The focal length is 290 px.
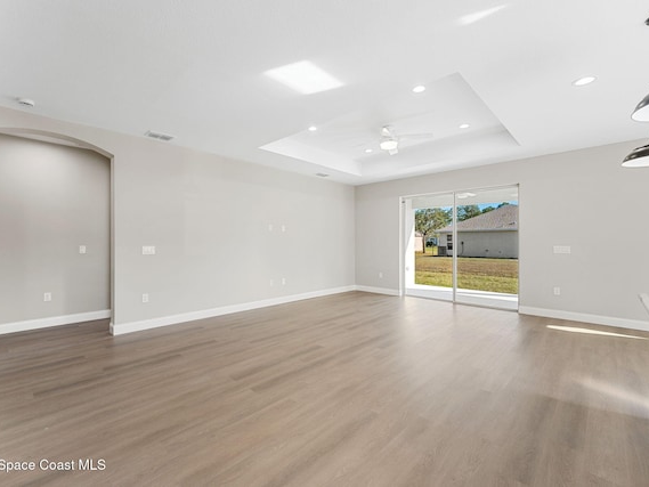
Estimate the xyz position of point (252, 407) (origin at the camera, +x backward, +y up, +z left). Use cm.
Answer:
(-226, -130, 58)

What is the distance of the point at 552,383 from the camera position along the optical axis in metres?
2.72

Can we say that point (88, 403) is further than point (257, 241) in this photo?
No

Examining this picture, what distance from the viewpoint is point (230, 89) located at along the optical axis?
2.90 m

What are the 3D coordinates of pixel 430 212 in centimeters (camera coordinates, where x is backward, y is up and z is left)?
(-688, 73, -249)

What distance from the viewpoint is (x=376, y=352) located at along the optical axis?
3436 mm

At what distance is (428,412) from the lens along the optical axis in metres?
2.24

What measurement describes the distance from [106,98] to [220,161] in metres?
2.17

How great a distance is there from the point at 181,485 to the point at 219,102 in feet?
10.9

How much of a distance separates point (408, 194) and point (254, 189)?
3.61m

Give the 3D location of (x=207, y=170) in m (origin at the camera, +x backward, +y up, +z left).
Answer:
(-4.96, 1.28, 2.07)

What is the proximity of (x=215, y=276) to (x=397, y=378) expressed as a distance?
11.7 feet

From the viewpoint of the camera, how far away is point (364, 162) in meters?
6.79

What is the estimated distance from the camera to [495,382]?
273cm

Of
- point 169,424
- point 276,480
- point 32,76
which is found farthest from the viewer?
point 32,76

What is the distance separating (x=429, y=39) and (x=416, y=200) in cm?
514

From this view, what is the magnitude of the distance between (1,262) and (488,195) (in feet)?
27.2

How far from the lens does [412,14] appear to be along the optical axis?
1.95m

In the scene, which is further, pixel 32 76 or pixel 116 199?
pixel 116 199

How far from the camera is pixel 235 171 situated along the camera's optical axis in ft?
17.6

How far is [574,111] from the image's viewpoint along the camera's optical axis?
3.51m

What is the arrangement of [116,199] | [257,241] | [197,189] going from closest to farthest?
[116,199] → [197,189] → [257,241]

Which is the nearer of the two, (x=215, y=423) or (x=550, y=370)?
(x=215, y=423)
